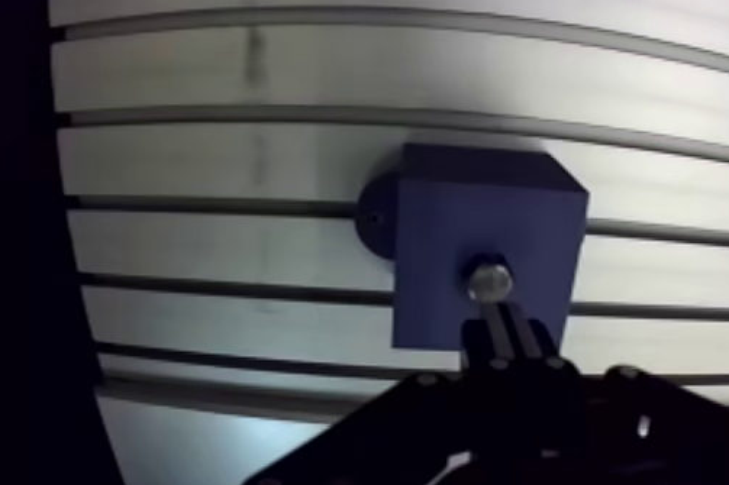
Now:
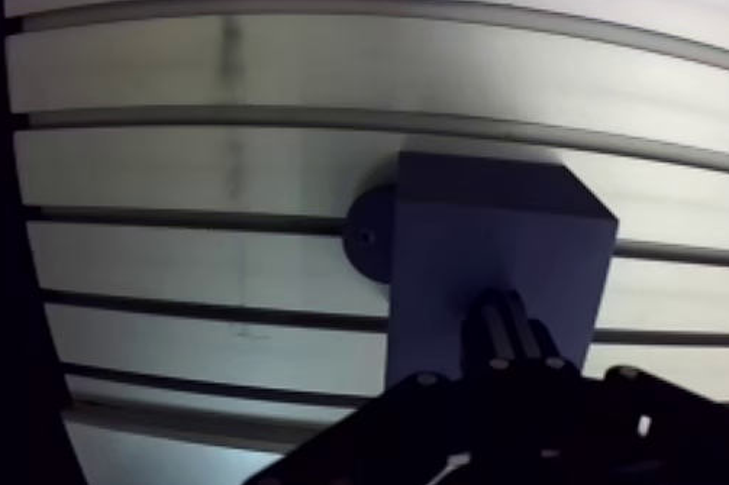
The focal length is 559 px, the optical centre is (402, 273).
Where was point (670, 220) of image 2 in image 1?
[648, 202]
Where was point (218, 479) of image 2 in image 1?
[238, 448]
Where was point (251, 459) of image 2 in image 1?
[269, 427]
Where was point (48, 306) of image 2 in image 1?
[85, 288]
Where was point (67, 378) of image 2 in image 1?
[99, 356]
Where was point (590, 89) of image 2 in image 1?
[571, 85]
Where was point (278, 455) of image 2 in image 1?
[296, 423]
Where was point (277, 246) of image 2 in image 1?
[296, 229]
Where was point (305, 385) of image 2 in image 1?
[321, 357]
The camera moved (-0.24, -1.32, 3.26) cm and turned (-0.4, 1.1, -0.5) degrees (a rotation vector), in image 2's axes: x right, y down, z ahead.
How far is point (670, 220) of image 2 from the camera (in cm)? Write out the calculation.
Same point in image 1: (648, 202)
Lens distortion: too large to triangulate
Estimated depth: about 24.9 cm
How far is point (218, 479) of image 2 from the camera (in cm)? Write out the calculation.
Same point in image 1: (238, 448)
Lens distortion: too large to triangulate
Estimated depth: about 30.9 cm
